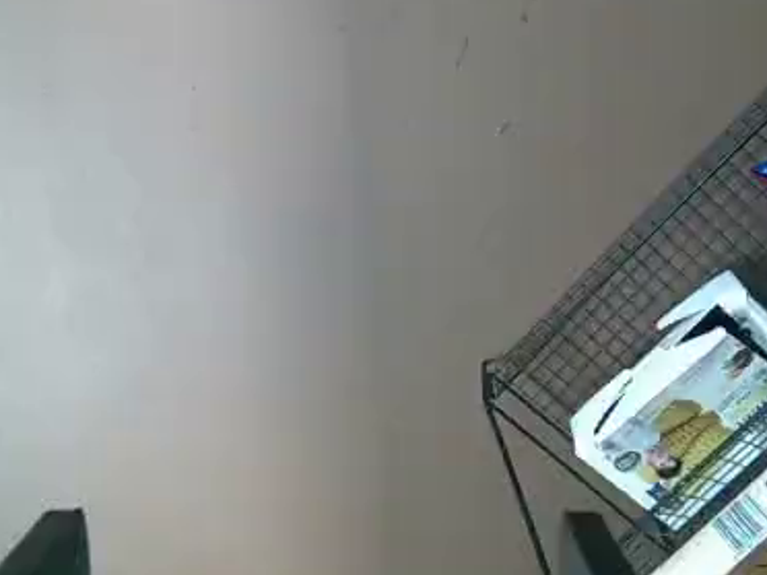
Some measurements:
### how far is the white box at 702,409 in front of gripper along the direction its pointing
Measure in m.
The white box at 702,409 is 0.356 m ahead.

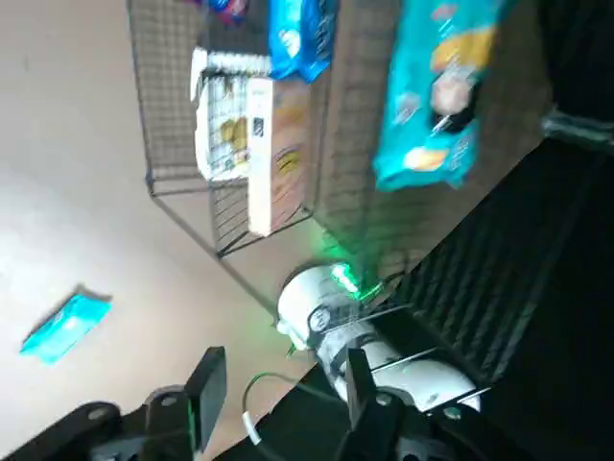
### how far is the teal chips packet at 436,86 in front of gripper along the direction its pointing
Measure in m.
The teal chips packet at 436,86 is 0.036 m ahead.

